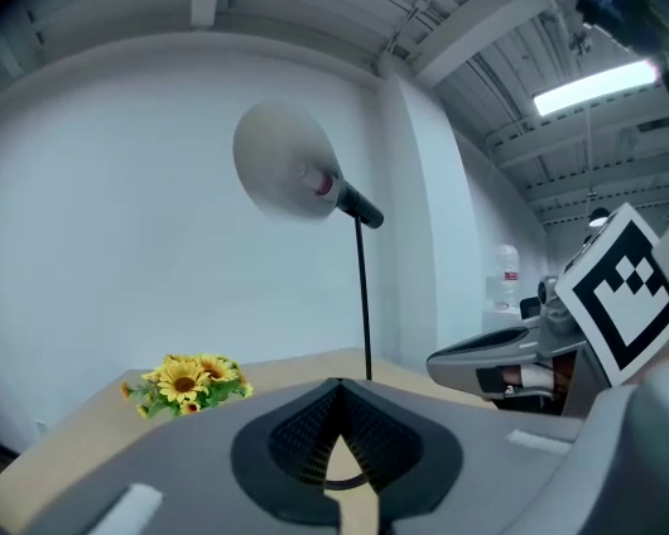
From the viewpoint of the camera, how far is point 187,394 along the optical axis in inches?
9.30

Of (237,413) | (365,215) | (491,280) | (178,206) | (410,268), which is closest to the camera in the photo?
(237,413)

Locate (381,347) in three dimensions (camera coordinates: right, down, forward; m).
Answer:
(0.283, 0.478, 1.058)

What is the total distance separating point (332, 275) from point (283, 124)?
0.811 m

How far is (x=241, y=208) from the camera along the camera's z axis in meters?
0.823

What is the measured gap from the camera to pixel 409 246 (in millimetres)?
1068

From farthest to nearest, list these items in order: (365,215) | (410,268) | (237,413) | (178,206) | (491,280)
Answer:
(491,280) → (410,268) → (178,206) → (365,215) → (237,413)

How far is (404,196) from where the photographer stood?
1.103 m

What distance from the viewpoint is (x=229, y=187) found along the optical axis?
807 mm

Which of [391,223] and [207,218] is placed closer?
[207,218]

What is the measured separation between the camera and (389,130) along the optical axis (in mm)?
1177

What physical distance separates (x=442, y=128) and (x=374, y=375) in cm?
174.2

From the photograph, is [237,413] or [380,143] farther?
[380,143]

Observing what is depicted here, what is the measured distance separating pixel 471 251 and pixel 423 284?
1.611 ft

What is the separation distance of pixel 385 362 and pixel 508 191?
131.70 inches

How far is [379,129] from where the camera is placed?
1.244 metres

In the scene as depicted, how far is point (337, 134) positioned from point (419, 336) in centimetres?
131.5

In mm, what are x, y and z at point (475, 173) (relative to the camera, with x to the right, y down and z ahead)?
(1614, -1124, 1809)

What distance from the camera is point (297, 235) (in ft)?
3.007

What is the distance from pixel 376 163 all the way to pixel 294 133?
3.883 ft

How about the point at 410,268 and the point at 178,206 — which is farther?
the point at 410,268

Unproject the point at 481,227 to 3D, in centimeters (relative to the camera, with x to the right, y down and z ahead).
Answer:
(154.5, -44.7, 170.8)

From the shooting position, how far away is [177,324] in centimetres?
65.5
